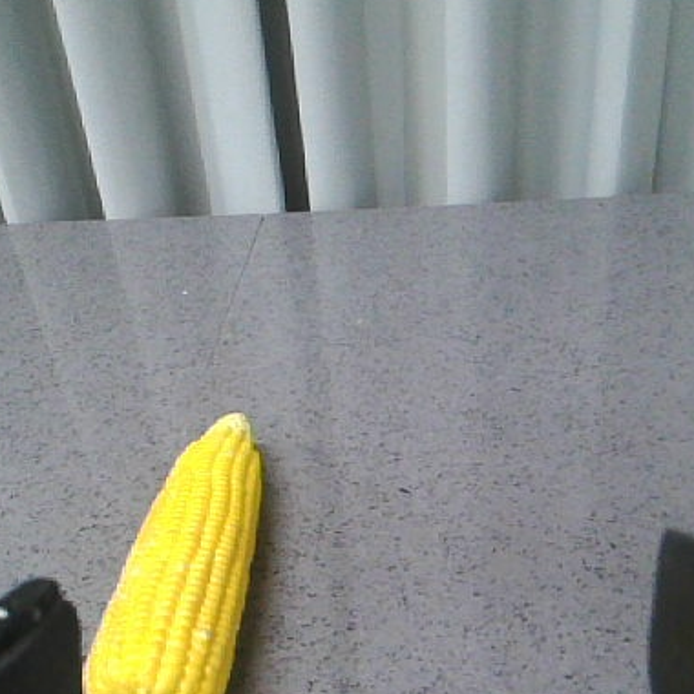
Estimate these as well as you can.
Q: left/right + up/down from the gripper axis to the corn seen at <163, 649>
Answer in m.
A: left by 0.070 meters; down by 0.122 meters
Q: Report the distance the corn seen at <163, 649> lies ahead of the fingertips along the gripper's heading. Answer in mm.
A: roughly 162 millimeters
